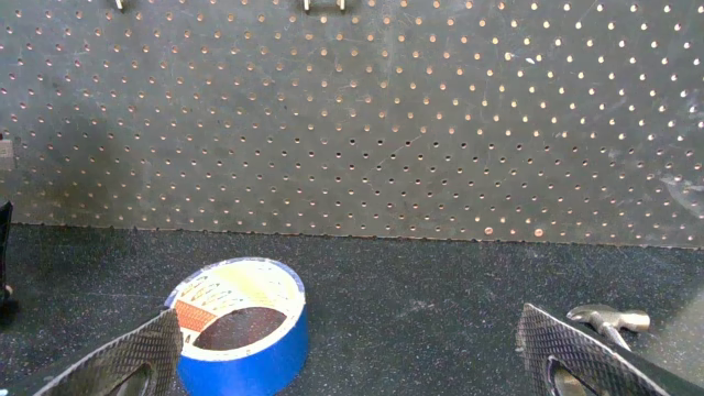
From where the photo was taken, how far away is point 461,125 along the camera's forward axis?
1.067 feet

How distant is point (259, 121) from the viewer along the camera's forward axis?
0.332 metres

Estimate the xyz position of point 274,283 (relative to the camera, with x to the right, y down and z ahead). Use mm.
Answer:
(-58, 62, 276)

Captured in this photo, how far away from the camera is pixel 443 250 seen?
1.195ft

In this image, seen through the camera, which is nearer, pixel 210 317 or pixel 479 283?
pixel 210 317

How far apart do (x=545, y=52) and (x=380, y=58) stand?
0.136m

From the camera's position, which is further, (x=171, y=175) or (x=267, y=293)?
(x=171, y=175)

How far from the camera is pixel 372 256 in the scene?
355mm

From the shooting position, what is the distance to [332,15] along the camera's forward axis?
0.291 metres

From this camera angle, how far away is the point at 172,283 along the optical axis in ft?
1.053

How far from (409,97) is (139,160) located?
0.269m

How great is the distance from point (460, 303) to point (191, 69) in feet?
1.009

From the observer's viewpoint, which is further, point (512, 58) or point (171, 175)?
point (171, 175)

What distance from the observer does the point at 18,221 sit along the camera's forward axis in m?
0.393

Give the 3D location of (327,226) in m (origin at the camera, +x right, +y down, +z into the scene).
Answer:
(-0.024, 0.026, 0.378)

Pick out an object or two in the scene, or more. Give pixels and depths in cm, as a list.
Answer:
- pegboard [384,121]: 32.7 cm
- blue tape roll [238,323]: 28.4 cm
- hammer [611,319]: 28.0 cm

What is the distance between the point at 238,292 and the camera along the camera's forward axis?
0.286m

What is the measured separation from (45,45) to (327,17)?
247mm
